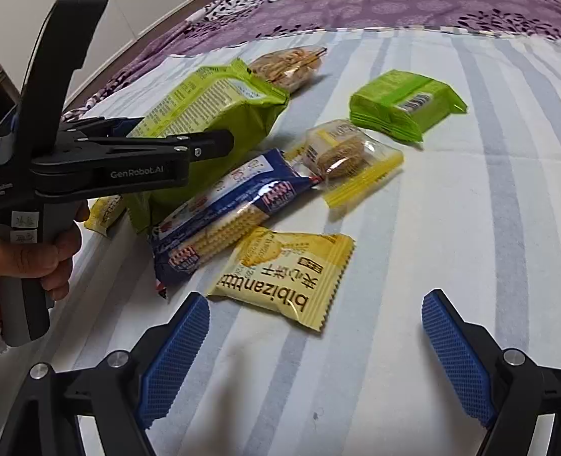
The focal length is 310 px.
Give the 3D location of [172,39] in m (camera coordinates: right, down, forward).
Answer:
(-0.417, -0.674, 0.935)

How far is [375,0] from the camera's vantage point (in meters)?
0.649

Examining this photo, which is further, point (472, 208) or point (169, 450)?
point (472, 208)

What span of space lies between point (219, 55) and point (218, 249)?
63.4 cm

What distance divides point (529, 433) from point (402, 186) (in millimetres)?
157

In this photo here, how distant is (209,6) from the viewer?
1.044 metres

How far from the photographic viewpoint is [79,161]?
4.50 inches

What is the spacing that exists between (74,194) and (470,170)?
0.218m

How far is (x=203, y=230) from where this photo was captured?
187mm

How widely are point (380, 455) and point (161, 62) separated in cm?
101.1

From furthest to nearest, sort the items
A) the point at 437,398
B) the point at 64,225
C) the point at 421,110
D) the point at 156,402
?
the point at 421,110 > the point at 64,225 > the point at 437,398 > the point at 156,402

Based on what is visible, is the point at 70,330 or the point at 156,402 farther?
the point at 70,330

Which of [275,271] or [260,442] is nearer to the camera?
[260,442]

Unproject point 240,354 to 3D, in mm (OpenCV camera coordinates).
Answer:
(-21, 63, 146)

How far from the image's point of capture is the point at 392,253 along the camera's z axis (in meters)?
0.153

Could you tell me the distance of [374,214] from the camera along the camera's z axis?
0.171 m

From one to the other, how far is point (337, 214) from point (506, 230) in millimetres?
98

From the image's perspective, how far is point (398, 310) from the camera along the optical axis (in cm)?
13.4

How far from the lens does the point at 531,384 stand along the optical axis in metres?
0.050

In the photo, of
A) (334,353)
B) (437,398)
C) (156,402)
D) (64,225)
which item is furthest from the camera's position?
(64,225)

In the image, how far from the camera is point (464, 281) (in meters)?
0.129

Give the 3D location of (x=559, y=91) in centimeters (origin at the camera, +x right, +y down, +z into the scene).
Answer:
(25.8, -12.6, 17.9)
